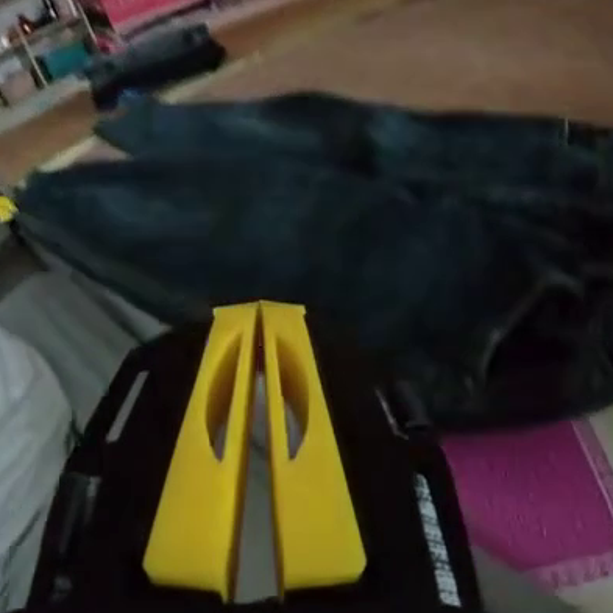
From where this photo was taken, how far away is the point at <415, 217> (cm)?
44.5 centimeters.
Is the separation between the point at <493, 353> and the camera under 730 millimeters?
Yes.
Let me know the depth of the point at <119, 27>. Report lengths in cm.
283.5 centimeters.
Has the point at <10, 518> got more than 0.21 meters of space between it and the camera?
Yes.
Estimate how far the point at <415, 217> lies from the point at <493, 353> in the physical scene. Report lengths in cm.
18.1 centimeters.
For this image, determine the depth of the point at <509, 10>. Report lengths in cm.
125.3 centimeters.
